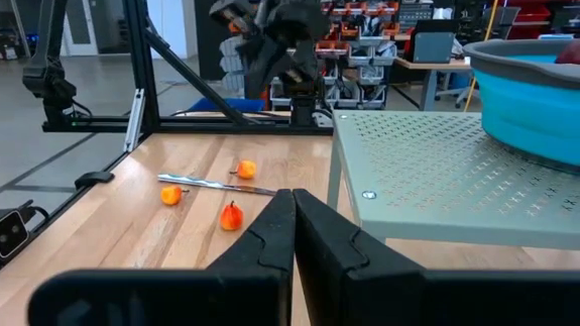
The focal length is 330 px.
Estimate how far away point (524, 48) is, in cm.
33.4
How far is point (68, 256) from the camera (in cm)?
39.0
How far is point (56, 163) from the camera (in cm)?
254.4
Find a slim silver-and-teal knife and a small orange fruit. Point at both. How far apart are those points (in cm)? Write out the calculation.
Slim silver-and-teal knife: pixel (193, 181), depth ~ 54.7 cm
Small orange fruit: pixel (231, 220), depth ~ 42.7 cm
Offset in the image plane ~ 8.3 cm
Depth offset = 54.7 - 42.7 = 12.0 cm
Straight-line distance = sqrt(offset in the image plane**2 + depth offset**2) = sqrt(8.3**2 + 12.0**2) = 14.6 cm
